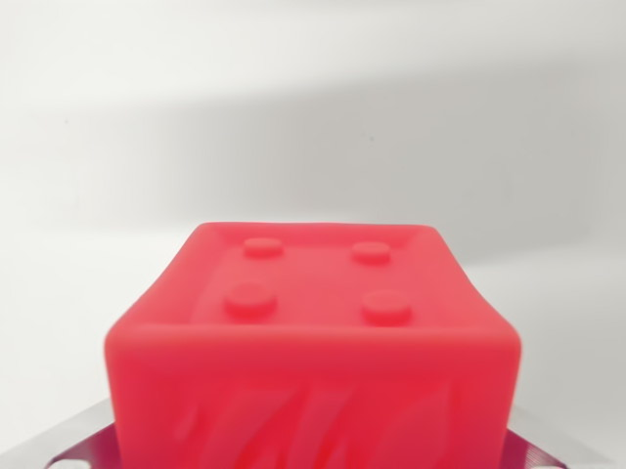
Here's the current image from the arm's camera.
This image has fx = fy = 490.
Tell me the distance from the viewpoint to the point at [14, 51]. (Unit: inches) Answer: about 6.9 in
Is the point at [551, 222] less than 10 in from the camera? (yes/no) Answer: yes
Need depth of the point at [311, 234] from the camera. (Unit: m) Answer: about 0.100 m
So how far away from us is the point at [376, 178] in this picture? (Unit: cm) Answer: about 18.6 cm
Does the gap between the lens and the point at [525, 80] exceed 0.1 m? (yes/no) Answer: yes
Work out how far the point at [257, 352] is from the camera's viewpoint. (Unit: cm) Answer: about 6.5 cm
